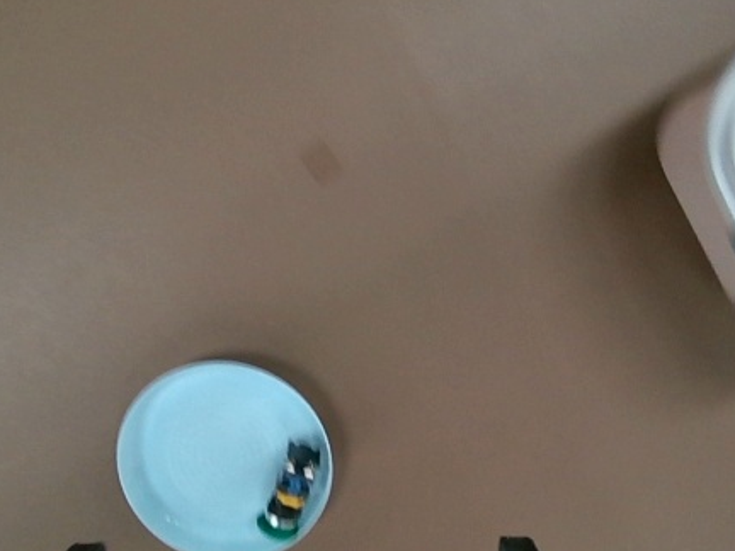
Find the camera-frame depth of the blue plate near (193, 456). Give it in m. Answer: Around 0.571 m
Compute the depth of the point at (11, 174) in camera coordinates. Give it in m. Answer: Around 0.534 m
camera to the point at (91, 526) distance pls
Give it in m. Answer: Around 0.586 m
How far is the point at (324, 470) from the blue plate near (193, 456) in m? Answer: Around 0.117 m
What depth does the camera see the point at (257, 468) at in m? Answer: Around 0.572 m
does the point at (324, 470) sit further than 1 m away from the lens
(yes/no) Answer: No
